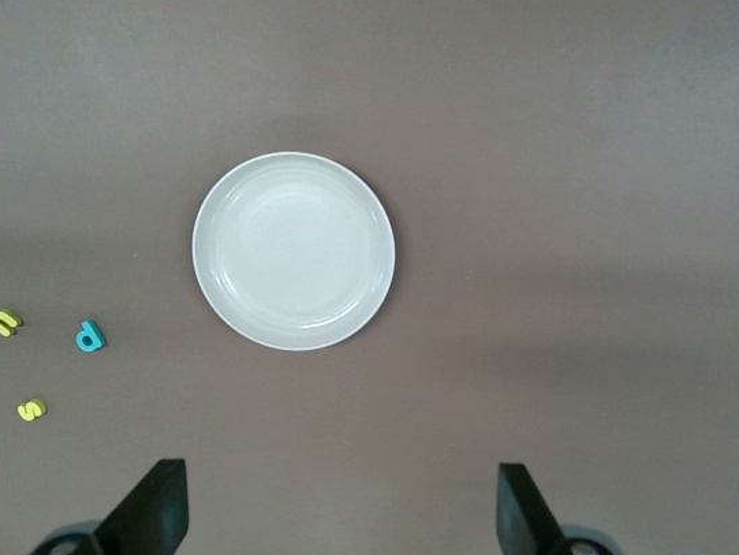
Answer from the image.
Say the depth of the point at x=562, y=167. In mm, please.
approximately 518 millimetres
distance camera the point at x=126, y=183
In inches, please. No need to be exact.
approximately 21 inches
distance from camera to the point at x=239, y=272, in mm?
approximately 550 millimetres
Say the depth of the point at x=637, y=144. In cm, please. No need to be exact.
approximately 51 centimetres
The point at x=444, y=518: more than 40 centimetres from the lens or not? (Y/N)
Y
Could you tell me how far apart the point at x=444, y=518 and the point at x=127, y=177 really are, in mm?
approximately 515 millimetres
